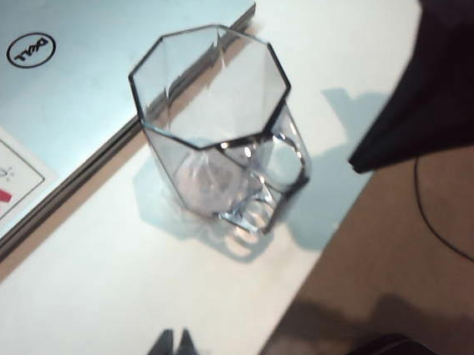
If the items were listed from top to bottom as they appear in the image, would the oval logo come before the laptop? yes
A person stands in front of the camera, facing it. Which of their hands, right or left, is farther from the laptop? left
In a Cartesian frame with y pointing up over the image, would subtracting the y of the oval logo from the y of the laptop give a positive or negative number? negative
